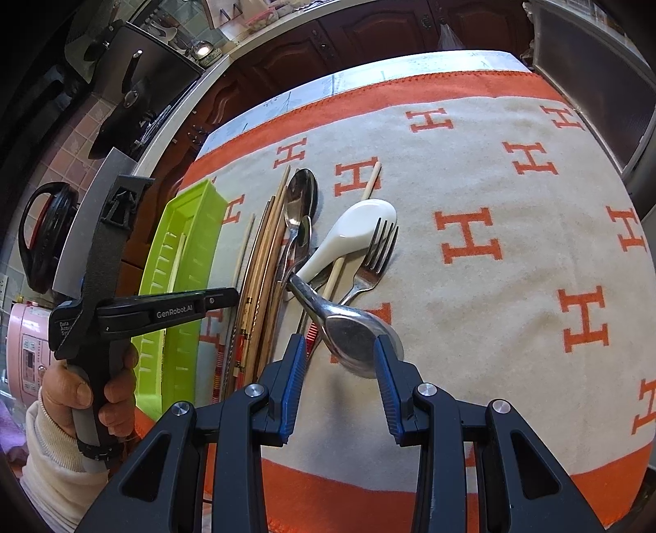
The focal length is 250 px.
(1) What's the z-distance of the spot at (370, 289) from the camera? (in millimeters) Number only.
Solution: 188
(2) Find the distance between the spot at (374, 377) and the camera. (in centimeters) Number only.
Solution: 16.5
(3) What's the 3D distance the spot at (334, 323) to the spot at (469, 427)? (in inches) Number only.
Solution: 4.3
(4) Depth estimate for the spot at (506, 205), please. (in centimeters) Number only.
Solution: 16.2
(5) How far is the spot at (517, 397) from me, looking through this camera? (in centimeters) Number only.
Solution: 12.1
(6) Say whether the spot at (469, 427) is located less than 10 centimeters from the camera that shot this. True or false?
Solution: true
